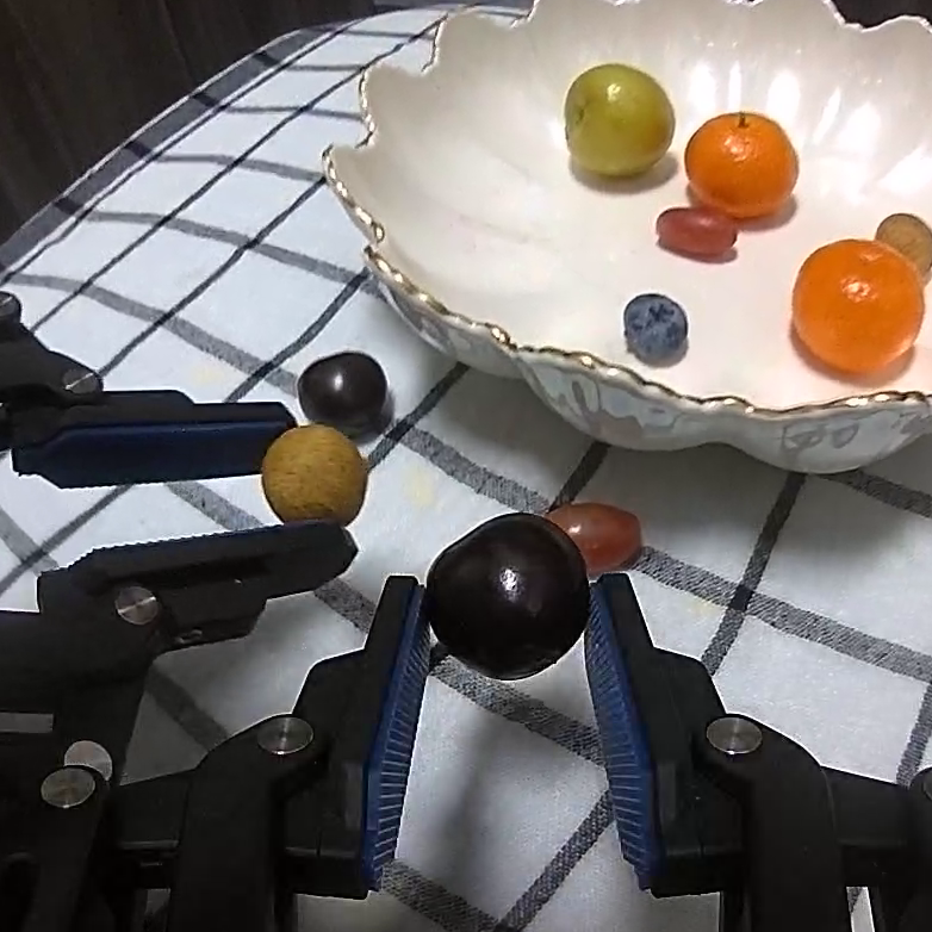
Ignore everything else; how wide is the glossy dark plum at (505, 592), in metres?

Somewhere near 0.027 metres.

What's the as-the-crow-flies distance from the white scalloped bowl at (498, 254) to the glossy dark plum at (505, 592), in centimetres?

Approximately 18.5 centimetres.

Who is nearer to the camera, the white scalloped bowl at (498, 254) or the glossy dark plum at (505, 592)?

The glossy dark plum, it seems.

